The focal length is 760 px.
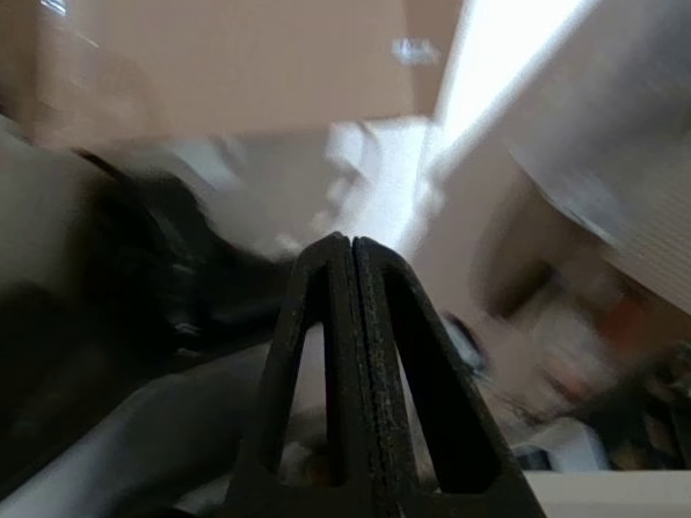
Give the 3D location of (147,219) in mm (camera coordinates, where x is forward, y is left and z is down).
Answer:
(565, 154, -30)

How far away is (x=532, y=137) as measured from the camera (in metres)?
1.093

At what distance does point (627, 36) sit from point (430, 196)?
38.7 centimetres

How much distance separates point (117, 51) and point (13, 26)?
2.23 inches

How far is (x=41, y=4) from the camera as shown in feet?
1.153

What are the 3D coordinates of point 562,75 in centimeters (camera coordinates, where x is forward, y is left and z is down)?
(105.9, -28.9, -24.8)

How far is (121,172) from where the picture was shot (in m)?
0.632

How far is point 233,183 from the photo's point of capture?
29.17 inches

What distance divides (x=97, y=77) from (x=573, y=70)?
2.727 ft

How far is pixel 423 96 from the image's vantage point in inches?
23.36

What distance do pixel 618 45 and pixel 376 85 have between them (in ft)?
2.263

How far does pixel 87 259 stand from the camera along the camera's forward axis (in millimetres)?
651

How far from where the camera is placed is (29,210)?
0.594 metres

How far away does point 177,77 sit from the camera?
0.417 metres

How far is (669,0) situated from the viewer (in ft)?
3.716

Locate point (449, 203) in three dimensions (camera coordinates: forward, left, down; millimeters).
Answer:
(1046, -135, -75)
